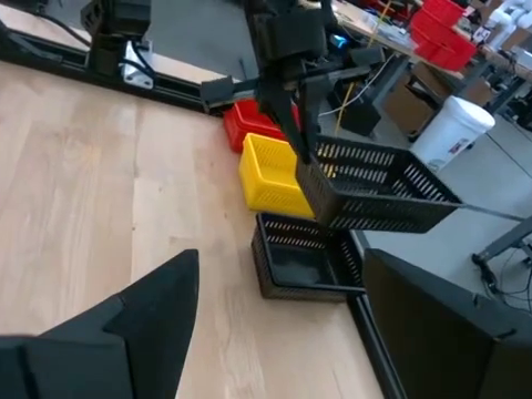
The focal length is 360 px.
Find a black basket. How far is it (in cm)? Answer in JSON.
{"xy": [403, 205], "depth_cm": 35.4}
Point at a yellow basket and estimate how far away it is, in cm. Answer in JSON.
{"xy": [268, 161], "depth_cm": 60.8}
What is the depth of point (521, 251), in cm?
270.8
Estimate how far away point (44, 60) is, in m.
0.56
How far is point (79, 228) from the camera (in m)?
0.41
